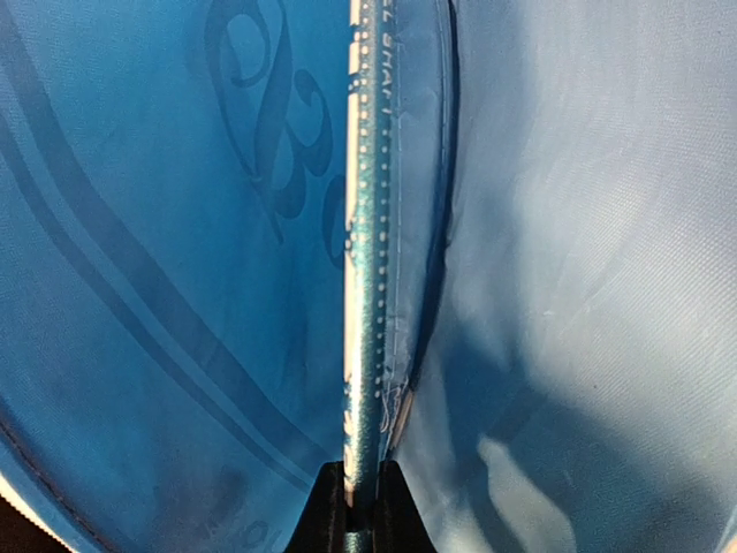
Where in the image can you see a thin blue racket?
(366, 289)

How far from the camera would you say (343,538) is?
0.202 feet
